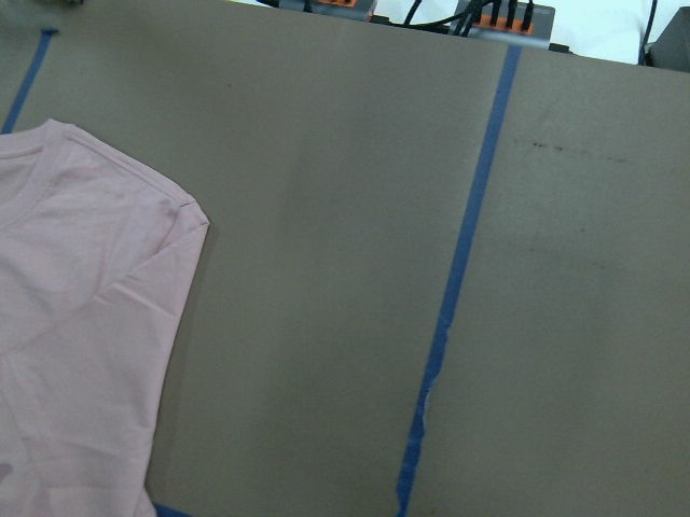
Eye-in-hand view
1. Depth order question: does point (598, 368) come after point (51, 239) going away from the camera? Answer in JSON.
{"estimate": false}
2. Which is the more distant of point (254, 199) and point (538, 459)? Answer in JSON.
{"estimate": "point (254, 199)"}
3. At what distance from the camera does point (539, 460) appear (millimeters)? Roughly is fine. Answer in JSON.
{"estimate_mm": 319}
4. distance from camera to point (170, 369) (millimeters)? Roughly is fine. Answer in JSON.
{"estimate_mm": 366}
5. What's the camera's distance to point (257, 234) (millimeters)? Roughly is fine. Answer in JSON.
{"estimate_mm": 381}
